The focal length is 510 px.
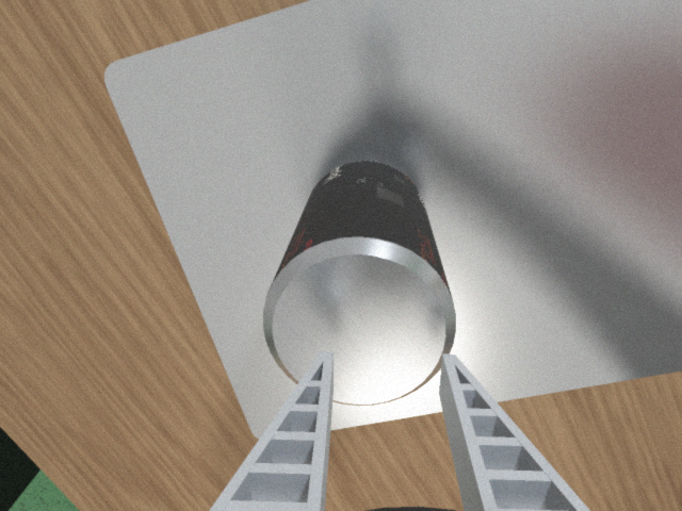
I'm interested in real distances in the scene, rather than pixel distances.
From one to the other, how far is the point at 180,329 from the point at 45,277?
87 millimetres

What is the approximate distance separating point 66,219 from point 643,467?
39.8 cm

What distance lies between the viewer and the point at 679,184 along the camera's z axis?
0.264 m

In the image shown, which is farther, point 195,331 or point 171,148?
point 195,331

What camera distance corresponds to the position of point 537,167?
26.5 centimetres

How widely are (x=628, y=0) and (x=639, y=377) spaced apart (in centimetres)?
21.3

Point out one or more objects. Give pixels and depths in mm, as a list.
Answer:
- can (362,287): 163 mm

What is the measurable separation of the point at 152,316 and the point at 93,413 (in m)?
0.095

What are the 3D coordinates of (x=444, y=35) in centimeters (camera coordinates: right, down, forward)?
(5.0, -10.6, 24.3)

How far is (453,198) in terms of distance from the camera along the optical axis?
0.900 ft

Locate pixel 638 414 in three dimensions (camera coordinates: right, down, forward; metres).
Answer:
(0.189, 0.101, 0.321)

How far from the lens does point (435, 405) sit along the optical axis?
328 millimetres

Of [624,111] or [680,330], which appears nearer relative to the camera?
[624,111]

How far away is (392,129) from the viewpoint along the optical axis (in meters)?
0.262

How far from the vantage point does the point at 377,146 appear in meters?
0.266

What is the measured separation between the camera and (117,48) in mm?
256

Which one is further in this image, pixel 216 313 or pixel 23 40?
pixel 216 313

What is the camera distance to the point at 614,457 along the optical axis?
336 millimetres
